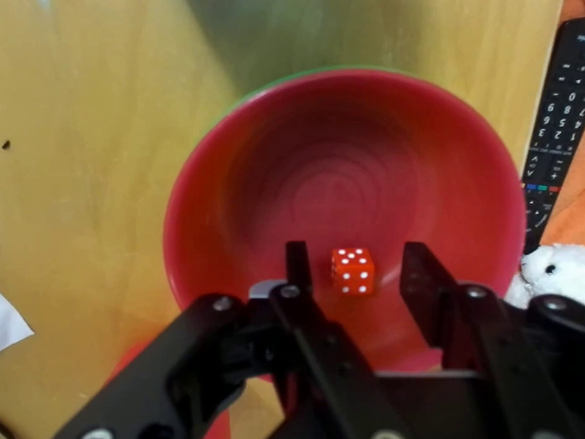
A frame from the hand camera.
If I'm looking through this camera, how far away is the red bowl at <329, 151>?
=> I'd say 7.2 inches.
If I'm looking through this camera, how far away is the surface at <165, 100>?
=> I'd say 7.0 inches.
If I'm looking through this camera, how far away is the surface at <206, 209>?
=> I'd say 6.8 inches.
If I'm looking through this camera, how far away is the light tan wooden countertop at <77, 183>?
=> I'd say 7.5 inches.
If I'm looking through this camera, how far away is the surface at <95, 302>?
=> I'd say 8.4 inches.
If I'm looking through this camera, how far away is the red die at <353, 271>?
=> I'd say 7.4 inches.
